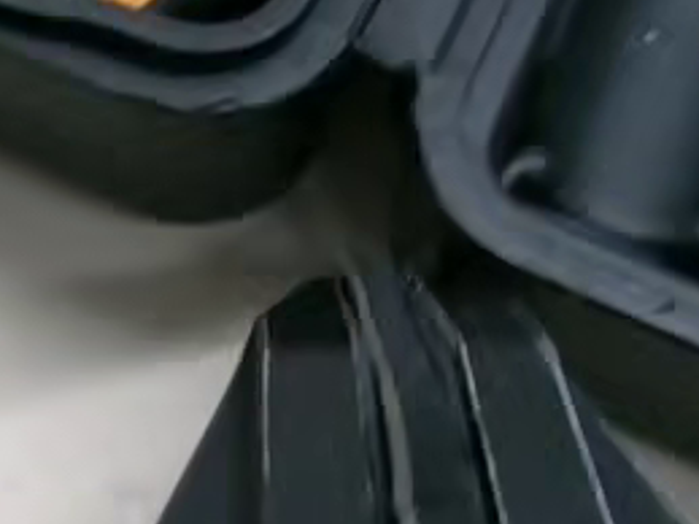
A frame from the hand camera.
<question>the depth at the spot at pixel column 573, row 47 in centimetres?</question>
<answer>11.3 centimeters</answer>
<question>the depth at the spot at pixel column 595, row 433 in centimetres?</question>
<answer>6.7 centimeters</answer>
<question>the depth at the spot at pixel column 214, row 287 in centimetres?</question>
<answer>10.8 centimeters</answer>
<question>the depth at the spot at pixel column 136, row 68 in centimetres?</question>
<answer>9.3 centimeters</answer>
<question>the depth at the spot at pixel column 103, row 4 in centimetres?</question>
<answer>9.3 centimeters</answer>
